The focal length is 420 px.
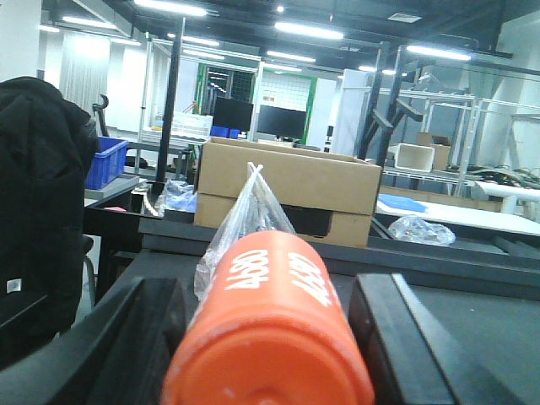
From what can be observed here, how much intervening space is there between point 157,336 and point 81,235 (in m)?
1.119

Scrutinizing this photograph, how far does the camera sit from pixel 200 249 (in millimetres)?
1019

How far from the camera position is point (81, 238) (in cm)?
110.4

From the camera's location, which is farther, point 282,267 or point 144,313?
point 282,267

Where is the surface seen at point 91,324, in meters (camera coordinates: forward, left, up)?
(0.081, 0.032, -0.027)

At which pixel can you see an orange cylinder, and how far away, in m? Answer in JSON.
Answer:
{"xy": [270, 321], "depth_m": 0.082}

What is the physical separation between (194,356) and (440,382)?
44mm

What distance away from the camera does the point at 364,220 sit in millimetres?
1066

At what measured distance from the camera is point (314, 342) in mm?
80

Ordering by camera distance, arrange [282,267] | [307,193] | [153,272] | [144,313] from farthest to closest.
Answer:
1. [307,193]
2. [153,272]
3. [282,267]
4. [144,313]

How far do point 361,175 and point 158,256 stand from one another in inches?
21.03

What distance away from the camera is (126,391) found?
0.072 metres

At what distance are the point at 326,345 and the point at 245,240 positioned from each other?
6.6cm

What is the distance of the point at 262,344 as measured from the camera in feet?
0.265

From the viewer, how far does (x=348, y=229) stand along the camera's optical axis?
1.067 metres

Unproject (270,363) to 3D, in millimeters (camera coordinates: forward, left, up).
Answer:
(80, -2, -34)

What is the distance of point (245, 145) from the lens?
1.092m

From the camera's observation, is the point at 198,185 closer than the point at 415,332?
No
